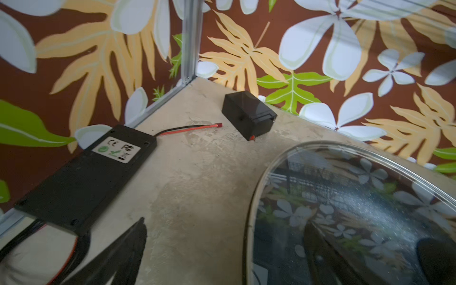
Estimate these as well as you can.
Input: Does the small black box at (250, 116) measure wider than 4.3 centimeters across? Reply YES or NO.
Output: YES.
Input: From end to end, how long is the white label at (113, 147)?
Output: My estimate is 50 millimeters.
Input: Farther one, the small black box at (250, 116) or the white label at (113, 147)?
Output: The small black box sits farther back.
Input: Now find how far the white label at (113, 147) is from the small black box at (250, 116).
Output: They're about 231 millimeters apart.
